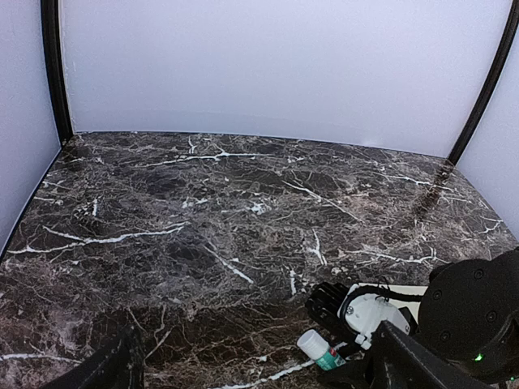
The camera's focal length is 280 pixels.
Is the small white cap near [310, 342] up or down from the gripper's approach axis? down
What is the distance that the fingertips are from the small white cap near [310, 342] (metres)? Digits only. 0.185
